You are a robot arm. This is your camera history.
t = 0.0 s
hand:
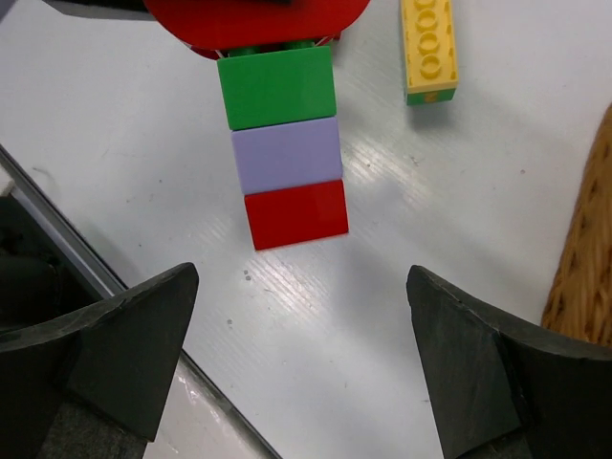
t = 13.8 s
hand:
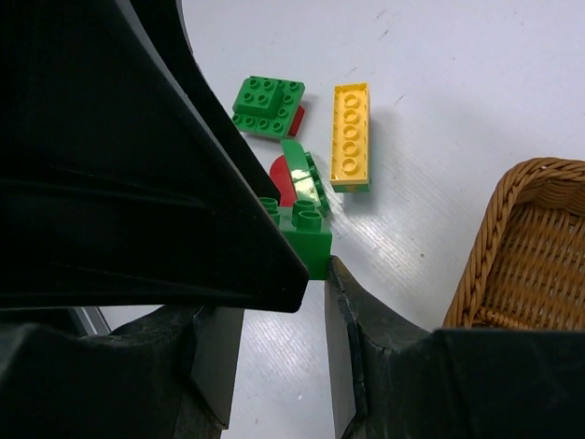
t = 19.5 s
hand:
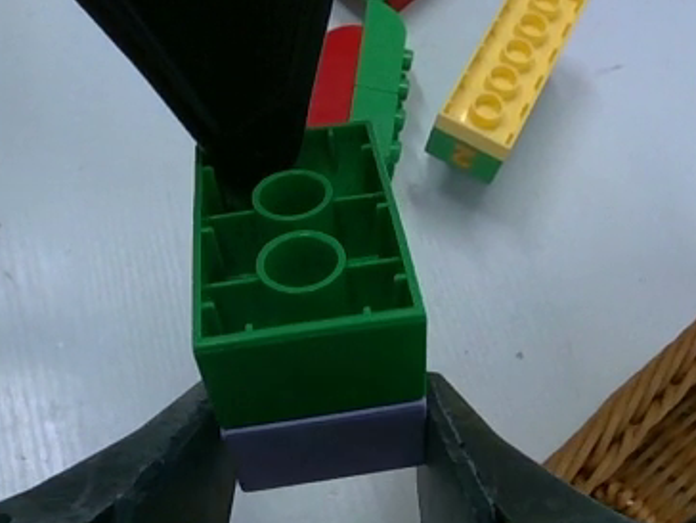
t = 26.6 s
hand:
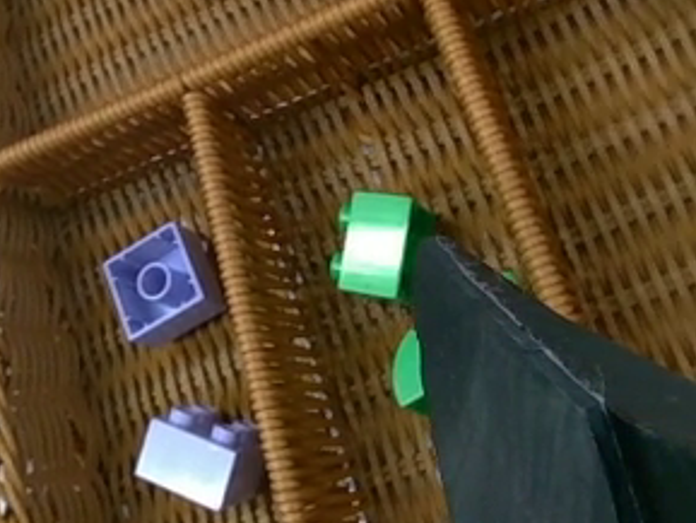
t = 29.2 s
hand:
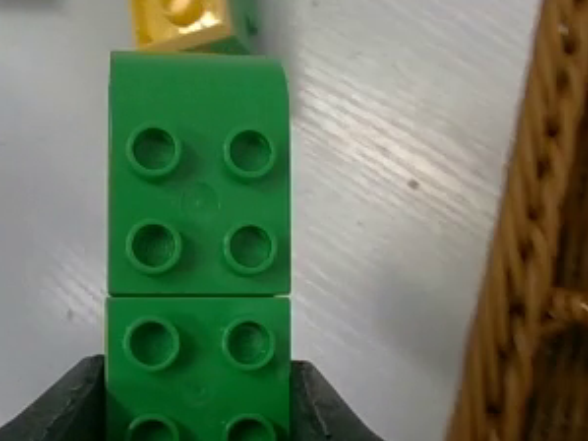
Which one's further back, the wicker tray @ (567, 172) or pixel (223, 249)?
the wicker tray @ (567, 172)
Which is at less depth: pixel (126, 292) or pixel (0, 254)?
pixel (126, 292)
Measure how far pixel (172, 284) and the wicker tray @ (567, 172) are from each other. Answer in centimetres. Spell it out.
twelve centimetres
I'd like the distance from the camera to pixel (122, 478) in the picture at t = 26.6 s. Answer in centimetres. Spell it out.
thirty-four centimetres
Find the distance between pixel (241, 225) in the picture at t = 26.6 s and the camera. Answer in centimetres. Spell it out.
thirty centimetres
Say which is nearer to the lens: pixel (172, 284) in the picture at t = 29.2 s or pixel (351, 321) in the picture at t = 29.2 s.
pixel (172, 284) in the picture at t = 29.2 s
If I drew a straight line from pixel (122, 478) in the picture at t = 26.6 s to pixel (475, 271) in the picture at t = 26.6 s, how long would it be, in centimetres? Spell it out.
twenty-five centimetres
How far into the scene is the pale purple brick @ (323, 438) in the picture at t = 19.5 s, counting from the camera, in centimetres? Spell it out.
twelve centimetres
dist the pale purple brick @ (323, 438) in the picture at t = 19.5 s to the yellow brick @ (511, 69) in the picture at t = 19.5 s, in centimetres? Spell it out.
twenty-three centimetres
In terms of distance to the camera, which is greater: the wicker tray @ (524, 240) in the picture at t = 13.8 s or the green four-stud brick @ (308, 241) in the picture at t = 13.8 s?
the wicker tray
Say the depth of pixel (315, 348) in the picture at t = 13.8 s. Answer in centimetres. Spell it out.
thirty-two centimetres
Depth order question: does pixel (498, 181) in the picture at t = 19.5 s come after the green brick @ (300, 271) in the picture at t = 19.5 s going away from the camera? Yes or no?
yes
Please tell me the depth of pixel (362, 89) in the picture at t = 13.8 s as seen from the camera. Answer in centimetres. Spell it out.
thirty-three centimetres
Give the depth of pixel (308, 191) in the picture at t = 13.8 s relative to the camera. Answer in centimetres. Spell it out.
thirty-three centimetres
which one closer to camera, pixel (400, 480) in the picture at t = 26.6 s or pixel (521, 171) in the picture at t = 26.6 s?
pixel (521, 171) in the picture at t = 26.6 s
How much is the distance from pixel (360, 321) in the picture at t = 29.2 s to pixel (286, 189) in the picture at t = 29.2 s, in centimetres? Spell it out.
fourteen centimetres
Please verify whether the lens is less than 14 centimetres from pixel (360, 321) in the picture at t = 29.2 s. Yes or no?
no
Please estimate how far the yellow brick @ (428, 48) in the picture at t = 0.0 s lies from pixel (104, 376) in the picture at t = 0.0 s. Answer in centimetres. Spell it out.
twenty-five centimetres
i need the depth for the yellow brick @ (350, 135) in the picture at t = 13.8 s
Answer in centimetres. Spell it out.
thirty-two centimetres
